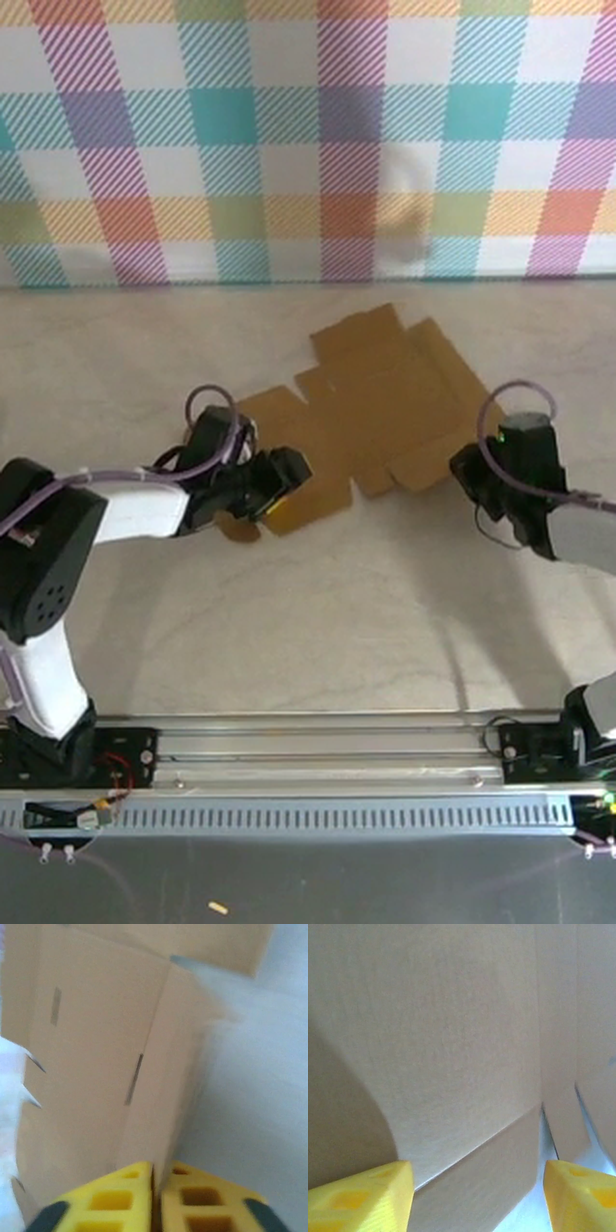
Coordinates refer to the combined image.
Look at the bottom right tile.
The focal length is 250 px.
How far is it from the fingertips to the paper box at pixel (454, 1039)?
Roughly 54 mm
